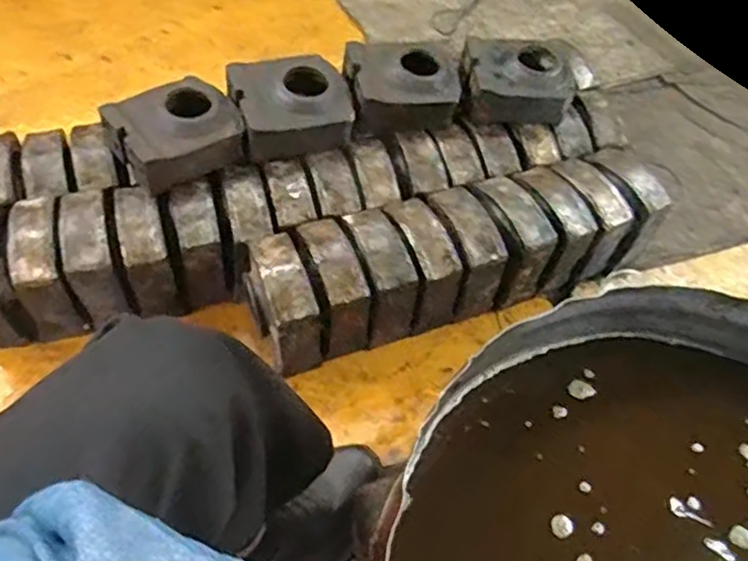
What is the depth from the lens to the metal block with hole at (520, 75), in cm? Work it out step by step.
Opposite edges: (466, 80), (576, 80)
True size parallel to the image plane ≈ 20.0 cm
Size in pixels = 576 - 466 = 110 px
Focal length ≈ 640 px
Depth = focal length * true size / size in pixels = 640 * 20.0 / 110 = 116.4 cm
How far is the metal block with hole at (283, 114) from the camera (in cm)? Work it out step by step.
Opposite edges: (241, 113), (351, 95)
True size parallel to the image plane ≈ 18.7 cm
Size in pixels = sqrt((351 - 241)^2 + (113 - 95)^2) = 111 px
Depth = focal length * true size / size in pixels = 640 * 18.7 / 111 = 107.8 cm
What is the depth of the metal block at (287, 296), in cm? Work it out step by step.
Opposite edges: (261, 237), (307, 370)
True size parallel to the image plane ≈ 21.6 cm
Size in pixels = sqrt((307 - 261)^2 + (370 - 237)^2) = 141 px
Depth = focal length * true size / size in pixels = 640 * 21.6 / 141 = 98.0 cm
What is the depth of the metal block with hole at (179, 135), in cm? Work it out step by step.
Opposite edges: (117, 155), (236, 107)
True size parallel to the image plane ≈ 20.5 cm
Size in pixels = sqrt((236 - 117)^2 + (155 - 107)^2) = 128 px
Depth = focal length * true size / size in pixels = 640 * 20.5 / 128 = 102.5 cm
